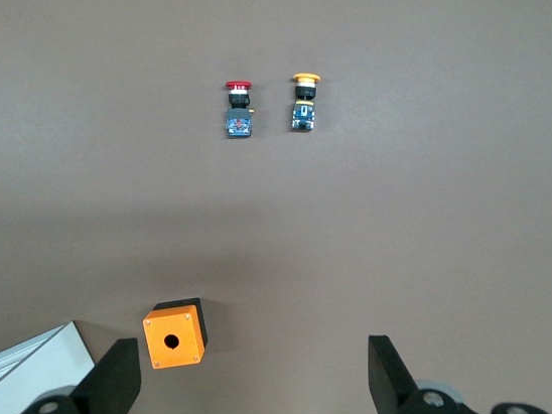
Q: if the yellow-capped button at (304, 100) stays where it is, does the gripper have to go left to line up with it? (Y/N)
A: N
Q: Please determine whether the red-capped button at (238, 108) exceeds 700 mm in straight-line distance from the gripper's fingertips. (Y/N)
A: N
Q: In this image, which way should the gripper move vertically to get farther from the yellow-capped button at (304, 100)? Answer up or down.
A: down
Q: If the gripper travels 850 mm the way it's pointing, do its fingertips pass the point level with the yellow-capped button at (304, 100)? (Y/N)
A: Y
